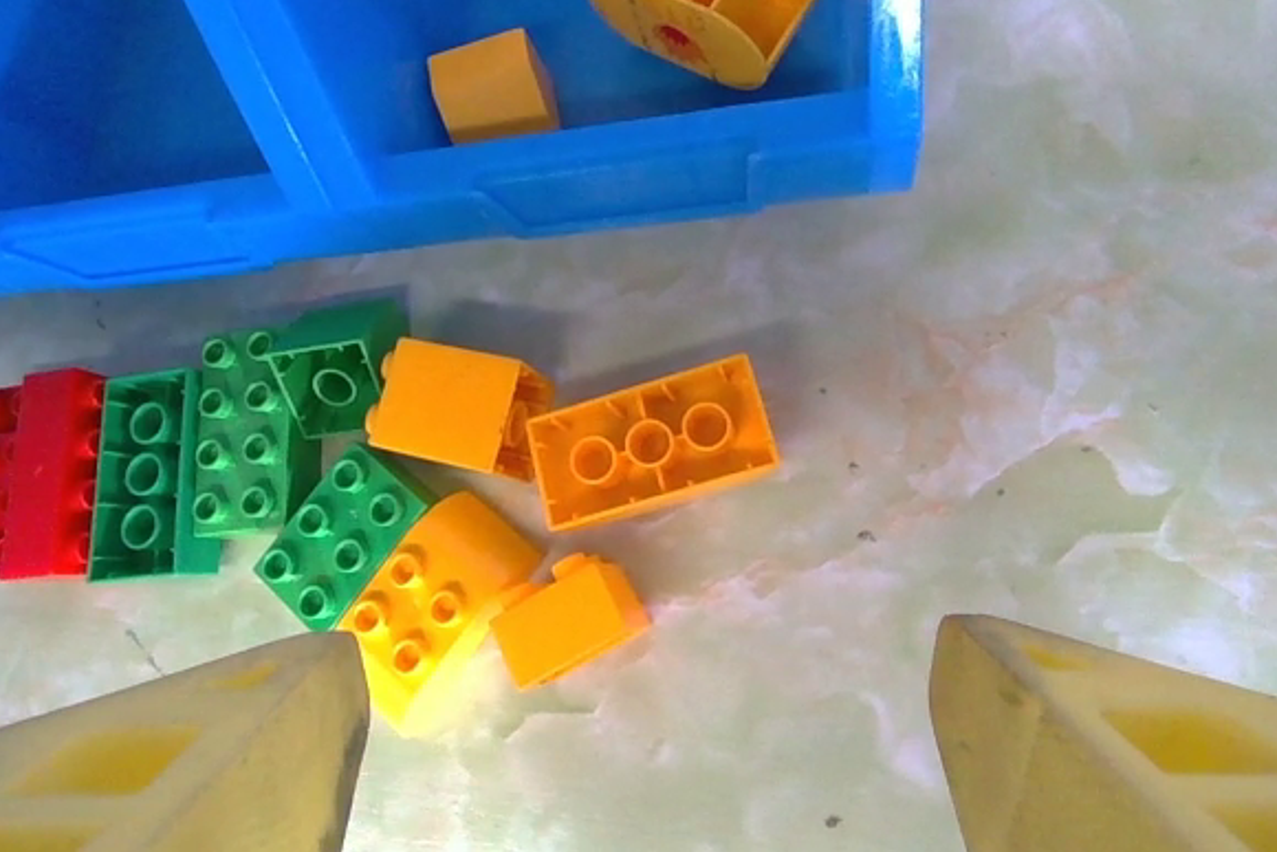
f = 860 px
* **breadth of the orange brick at pixel (637, 450):** 33 mm
* **breadth of the green brick at pixel (368, 503):** 29 mm
* **estimated depth of the orange brick at pixel (637, 450):** 235 mm
* **the green brick at pixel (368, 503) camera range:** 247 mm
